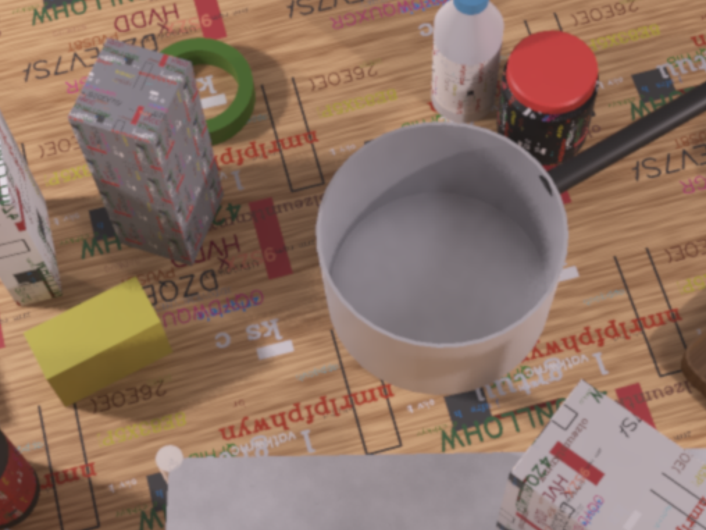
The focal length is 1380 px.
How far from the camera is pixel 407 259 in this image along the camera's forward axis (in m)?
1.212

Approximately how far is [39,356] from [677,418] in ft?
1.730

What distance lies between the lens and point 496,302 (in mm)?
1192

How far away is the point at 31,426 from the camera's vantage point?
1161 millimetres

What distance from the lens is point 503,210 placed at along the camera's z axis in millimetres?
1225

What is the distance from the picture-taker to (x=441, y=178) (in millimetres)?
1218

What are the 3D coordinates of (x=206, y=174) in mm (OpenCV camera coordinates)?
(-125, -77, 1179)

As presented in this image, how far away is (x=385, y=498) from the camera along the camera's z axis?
89.0cm

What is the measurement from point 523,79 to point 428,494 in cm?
42.4

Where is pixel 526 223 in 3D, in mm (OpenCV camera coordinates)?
(151, -36, 1206)

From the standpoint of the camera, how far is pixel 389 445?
1144 mm

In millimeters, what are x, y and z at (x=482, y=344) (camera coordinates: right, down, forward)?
(100, 61, 1062)

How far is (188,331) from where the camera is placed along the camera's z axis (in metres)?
1.194

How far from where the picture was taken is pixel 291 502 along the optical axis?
2.924ft
